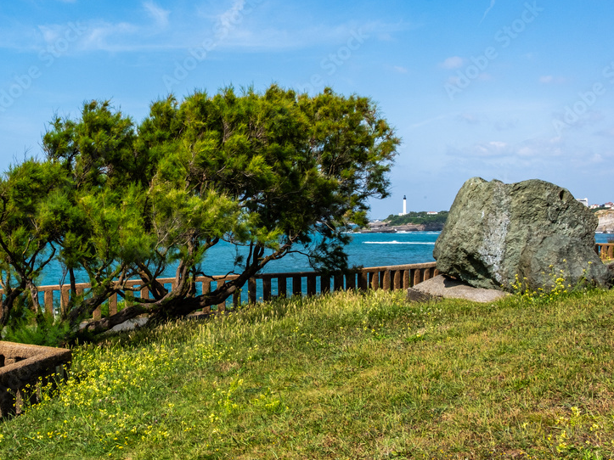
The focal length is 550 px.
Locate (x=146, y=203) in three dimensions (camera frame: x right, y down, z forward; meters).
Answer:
(-3.22, -0.54, 10.75)

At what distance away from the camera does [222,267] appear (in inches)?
2617

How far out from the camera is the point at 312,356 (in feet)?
26.9

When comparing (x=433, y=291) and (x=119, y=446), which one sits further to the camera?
(x=433, y=291)

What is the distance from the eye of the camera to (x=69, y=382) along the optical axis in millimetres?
7751

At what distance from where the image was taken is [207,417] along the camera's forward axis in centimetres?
585

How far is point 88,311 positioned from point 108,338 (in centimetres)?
75

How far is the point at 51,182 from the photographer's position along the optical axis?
10.1 m

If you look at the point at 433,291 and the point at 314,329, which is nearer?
the point at 314,329

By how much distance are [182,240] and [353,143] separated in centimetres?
654

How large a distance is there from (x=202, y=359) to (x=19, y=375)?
2607 mm

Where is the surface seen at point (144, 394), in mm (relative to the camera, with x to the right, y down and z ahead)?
(-2119, 2143, 7074)

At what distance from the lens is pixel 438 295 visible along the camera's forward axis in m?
13.0

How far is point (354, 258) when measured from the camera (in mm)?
75919

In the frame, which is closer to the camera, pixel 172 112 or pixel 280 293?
pixel 172 112

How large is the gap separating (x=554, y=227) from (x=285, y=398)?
8.49 metres

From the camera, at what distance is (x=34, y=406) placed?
7230 millimetres

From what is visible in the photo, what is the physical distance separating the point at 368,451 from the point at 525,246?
8.82 metres

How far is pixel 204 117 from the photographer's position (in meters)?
12.8

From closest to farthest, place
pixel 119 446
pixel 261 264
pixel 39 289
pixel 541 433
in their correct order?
pixel 541 433 → pixel 119 446 → pixel 39 289 → pixel 261 264

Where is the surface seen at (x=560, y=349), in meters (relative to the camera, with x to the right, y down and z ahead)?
(2.90, 1.37, 6.65)

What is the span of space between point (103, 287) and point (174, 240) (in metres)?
1.61

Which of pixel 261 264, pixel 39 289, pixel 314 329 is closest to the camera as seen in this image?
pixel 314 329
